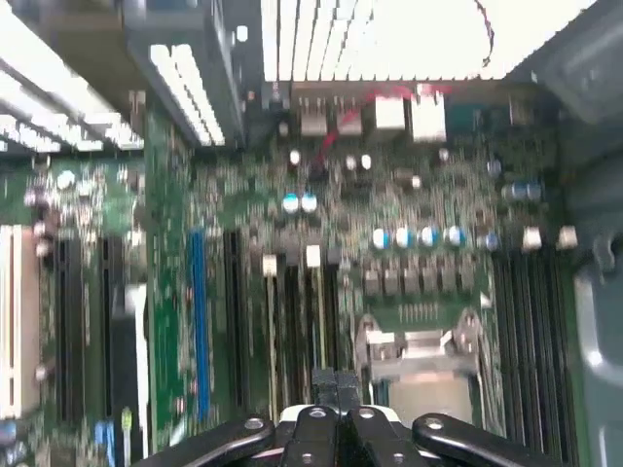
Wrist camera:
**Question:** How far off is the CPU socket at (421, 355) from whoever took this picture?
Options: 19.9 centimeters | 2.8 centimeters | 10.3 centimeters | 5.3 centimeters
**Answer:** 19.9 centimeters

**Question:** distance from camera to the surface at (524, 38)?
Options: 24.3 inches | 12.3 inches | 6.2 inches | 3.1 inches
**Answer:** 6.2 inches

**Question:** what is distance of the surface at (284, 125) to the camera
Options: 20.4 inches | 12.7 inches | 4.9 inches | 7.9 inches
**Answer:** 7.9 inches

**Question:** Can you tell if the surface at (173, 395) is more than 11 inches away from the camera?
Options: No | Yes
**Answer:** No

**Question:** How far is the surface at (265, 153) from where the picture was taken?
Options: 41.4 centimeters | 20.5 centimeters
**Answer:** 20.5 centimeters

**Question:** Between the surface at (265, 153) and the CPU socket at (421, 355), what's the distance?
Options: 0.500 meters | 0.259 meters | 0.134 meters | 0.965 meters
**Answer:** 0.134 meters

